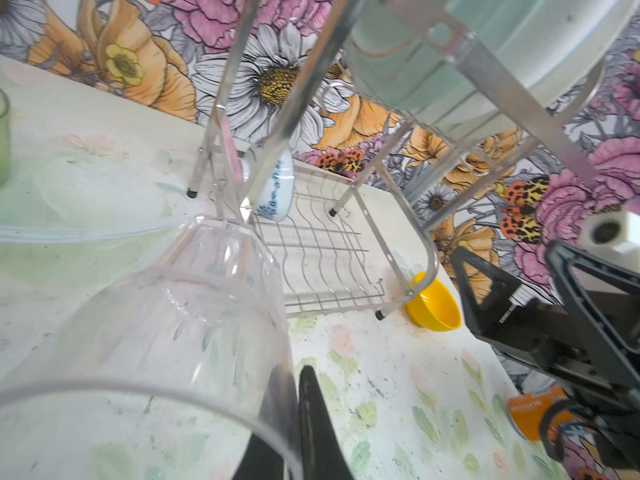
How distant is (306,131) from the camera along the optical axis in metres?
0.655

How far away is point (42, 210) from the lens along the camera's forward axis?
0.890ft

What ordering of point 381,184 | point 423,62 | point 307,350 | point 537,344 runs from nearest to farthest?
point 423,62 → point 537,344 → point 307,350 → point 381,184

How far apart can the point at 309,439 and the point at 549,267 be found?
0.653 ft

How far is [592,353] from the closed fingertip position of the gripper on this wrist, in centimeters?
20.3

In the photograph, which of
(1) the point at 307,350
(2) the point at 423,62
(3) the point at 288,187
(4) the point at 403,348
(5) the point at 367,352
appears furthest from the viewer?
(4) the point at 403,348

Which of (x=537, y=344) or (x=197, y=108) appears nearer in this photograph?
(x=537, y=344)

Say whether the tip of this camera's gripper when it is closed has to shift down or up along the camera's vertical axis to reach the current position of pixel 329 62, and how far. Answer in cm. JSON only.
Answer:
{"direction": "up", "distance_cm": 15.2}

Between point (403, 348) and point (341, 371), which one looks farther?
point (403, 348)

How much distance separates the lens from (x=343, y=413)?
1.168ft

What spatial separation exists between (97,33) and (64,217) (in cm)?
31.4

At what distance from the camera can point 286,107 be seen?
187mm

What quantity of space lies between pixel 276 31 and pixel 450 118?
0.409 meters

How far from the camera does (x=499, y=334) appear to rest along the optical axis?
26.8 centimetres

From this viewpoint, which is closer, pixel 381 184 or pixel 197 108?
pixel 197 108

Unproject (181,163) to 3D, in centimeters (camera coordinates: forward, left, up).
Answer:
(43.5, 23.7, 12.2)

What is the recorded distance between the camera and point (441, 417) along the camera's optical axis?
45.7cm

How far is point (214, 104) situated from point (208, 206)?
155 mm

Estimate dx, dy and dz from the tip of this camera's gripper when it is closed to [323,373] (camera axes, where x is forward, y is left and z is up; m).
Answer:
(0.276, -0.013, -0.120)

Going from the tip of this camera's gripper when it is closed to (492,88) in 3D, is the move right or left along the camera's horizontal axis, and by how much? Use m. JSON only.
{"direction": "right", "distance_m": 0.094}

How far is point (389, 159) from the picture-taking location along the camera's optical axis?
82.1cm

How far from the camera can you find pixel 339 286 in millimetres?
492

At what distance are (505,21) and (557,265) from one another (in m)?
0.139

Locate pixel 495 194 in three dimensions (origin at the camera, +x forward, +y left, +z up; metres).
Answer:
(0.776, -0.467, 0.116)

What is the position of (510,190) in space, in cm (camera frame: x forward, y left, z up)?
(75.1, -48.8, 12.1)

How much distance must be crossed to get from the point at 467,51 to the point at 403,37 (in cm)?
8.2

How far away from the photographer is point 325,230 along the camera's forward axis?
1.857ft
